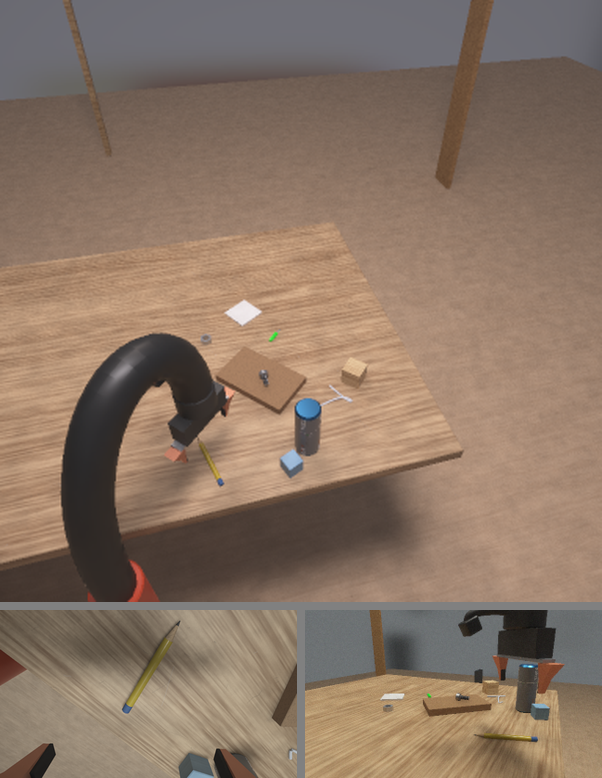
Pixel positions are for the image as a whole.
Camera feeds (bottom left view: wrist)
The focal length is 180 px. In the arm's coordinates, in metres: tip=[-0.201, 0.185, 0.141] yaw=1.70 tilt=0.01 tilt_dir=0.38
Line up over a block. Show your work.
Block: pixel (195, 767)
Going straight down, the gripper lands at: (140, 685)
Error right in the picture ≈ 0.081 m
Error up in the picture ≈ -0.117 m
Picture right, in the arm's axes = (cos(yaw), sin(yaw)) = (cos(1.70), sin(1.70)) = (-0.129, 0.992)
Picture up, in the arm's axes = (-sin(yaw), cos(yaw)) = (-0.992, -0.129)
Move = error right · picture right + error up · picture up = 0.081 · (-0.129, 0.992) + (-0.117) · (-0.992, -0.129) = (0.106, 0.095) m
Goal = tip + move = (-0.201, 0.185) + (0.106, 0.095) = (-0.095, 0.280) m
Length of the move = √(0.106² + 0.095²) = 0.142 m
Lined up to begin with (within 0.02 m)? 0.142 ≥ 0.02, so no
